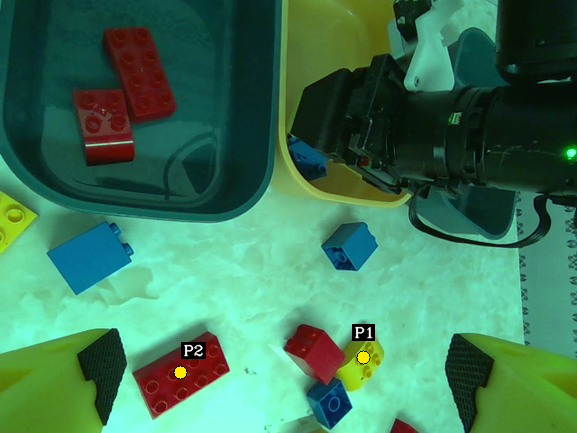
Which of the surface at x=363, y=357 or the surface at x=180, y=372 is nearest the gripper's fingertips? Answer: The surface at x=180, y=372
